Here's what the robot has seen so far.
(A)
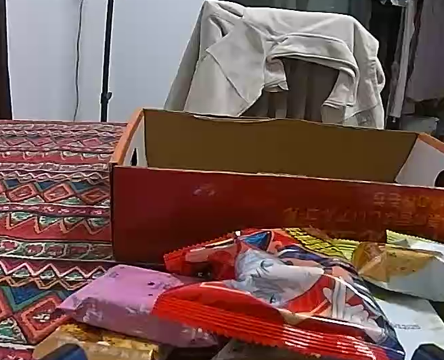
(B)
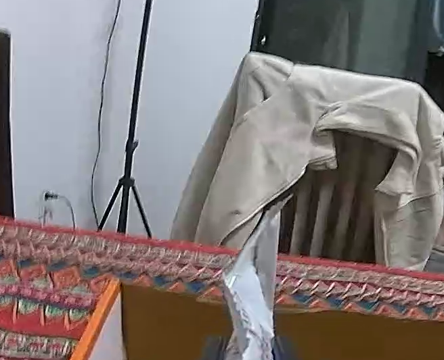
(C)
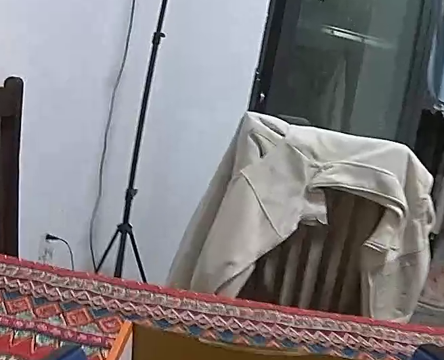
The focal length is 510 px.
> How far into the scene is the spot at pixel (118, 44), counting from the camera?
1.68 metres
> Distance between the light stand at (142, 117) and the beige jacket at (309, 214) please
0.83 metres
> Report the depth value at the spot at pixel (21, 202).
1.24 metres
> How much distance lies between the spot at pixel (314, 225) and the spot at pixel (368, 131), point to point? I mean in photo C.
1.01 metres
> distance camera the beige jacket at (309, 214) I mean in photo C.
1.17 metres
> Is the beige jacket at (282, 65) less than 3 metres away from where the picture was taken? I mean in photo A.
yes
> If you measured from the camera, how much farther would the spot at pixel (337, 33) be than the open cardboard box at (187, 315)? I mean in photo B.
1.59 metres
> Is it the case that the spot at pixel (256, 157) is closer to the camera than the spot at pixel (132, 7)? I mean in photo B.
yes
